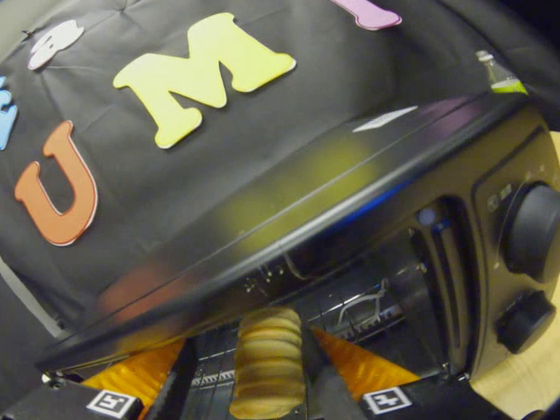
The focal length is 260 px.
From the viewpoint of this photo, the point at <151, 188> is 18.5 inches away.
Looking through the camera, the point at <116, 183> is about 18.5 inches away.
Along the camera's viewing axis, the point at <217, 121> is 18.0 inches out.
Seen from the camera, the point at <150, 141> lies at a depth of 18.3 inches.
Measured from the camera, the point at <71, 193> is 18.6 inches away.
The camera is separated from the point at <43, 248> by 18.9 inches.
